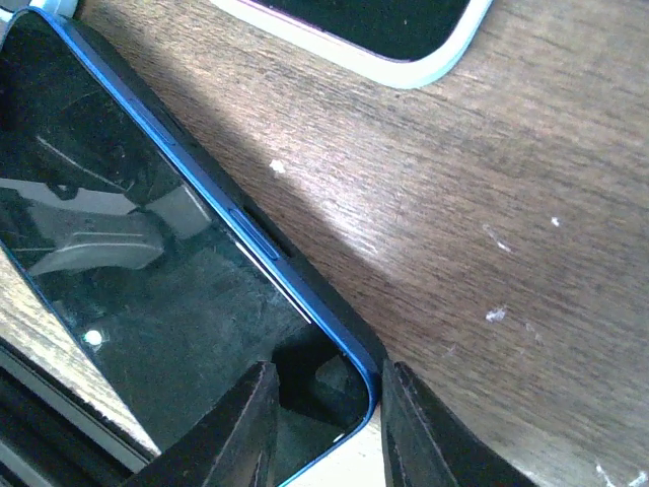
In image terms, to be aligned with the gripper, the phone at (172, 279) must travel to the right.
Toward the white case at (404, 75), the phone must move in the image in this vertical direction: up.
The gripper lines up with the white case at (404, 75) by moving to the right.
